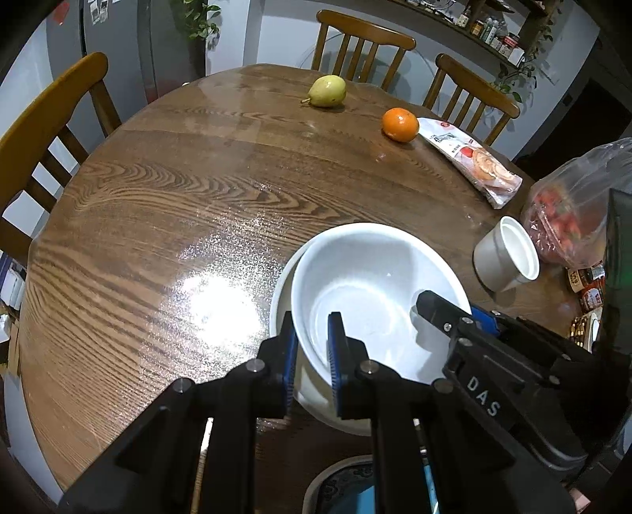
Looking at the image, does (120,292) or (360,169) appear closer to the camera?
(120,292)

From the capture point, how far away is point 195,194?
21.7 centimetres

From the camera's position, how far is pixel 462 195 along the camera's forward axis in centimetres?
31.8

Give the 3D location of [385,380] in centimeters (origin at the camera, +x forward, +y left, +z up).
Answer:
(7.0, -2.2, -4.0)

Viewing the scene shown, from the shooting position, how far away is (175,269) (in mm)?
180

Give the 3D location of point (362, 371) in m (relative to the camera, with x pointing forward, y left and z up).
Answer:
(0.075, -0.015, -0.038)

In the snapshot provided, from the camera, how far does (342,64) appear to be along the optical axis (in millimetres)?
828

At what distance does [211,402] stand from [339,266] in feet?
0.35

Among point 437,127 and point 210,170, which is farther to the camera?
point 437,127

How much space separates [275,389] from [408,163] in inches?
13.38

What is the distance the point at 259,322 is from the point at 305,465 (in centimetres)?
12.0

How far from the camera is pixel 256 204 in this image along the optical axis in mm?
226

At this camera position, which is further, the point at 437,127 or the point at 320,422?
the point at 437,127

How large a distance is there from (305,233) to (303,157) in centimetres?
10.8

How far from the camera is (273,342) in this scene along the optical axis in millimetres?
93

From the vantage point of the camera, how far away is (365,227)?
5.85 inches

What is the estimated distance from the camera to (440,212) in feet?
0.93

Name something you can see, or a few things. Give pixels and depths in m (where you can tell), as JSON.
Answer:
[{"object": "snack packet", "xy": [474, 158], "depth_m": 0.310}, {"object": "round wooden table", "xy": [178, 198], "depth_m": 0.211}, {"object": "white bowl", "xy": [371, 285], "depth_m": 0.162}, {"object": "wider white dish", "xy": [279, 293]}, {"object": "pear", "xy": [328, 91], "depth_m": 0.306}, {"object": "blue patterned plate", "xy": [344, 490]}]
